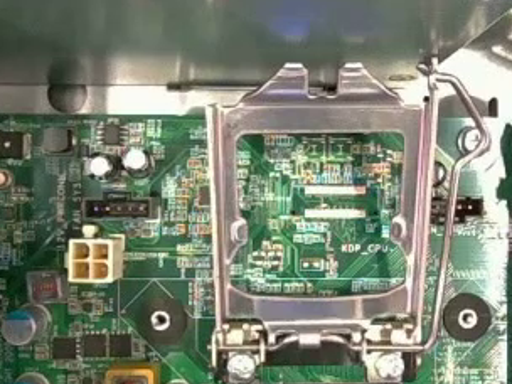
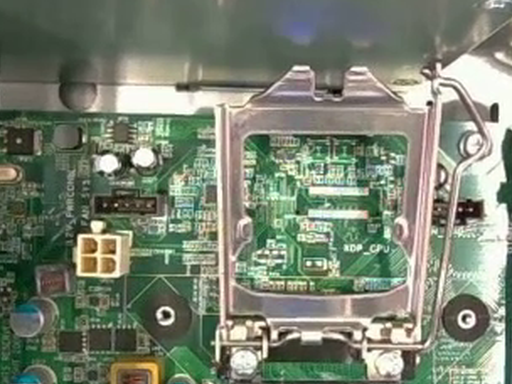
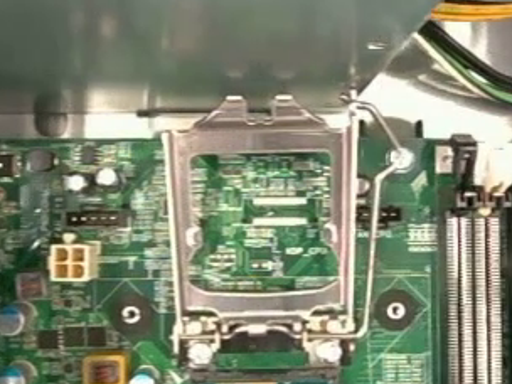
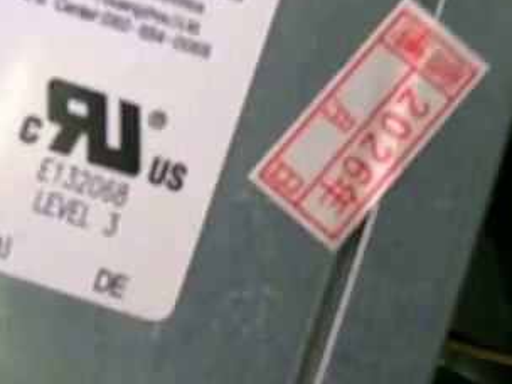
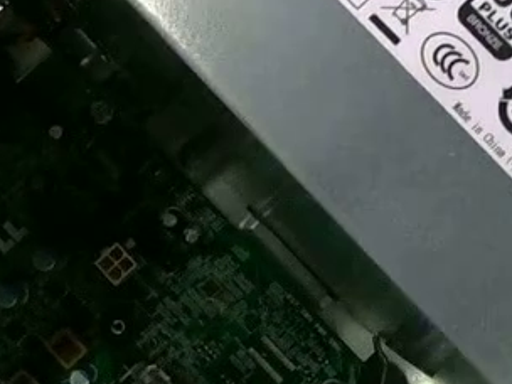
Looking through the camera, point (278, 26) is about 3.2 inches away.
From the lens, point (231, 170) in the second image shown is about 5.7 inches away.
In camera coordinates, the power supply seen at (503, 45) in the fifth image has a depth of 3.2 inches.
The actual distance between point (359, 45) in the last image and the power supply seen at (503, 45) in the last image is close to 0.7 inches.
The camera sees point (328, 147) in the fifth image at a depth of 3.2 inches.
